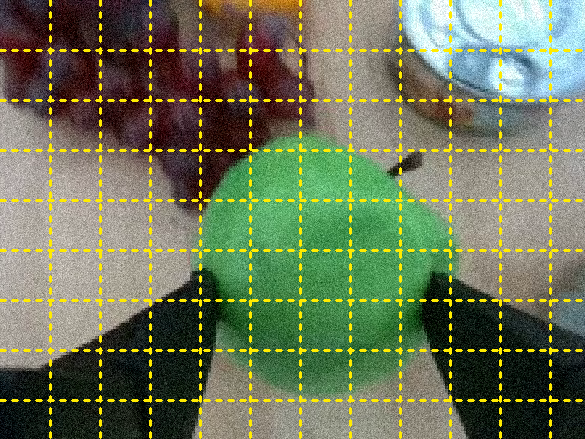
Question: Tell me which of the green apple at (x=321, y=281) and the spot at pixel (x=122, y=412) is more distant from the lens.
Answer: green apple at (x=321, y=281)

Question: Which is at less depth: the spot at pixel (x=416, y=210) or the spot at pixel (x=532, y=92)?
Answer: spot at pixel (x=416, y=210)

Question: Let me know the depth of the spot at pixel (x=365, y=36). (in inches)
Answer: 7.3

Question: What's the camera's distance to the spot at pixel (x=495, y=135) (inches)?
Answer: 6.8

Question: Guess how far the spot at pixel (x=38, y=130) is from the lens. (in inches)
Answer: 7.4

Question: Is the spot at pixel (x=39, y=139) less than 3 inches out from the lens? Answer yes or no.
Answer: No.

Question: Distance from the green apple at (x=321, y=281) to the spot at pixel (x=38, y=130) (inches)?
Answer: 6.7

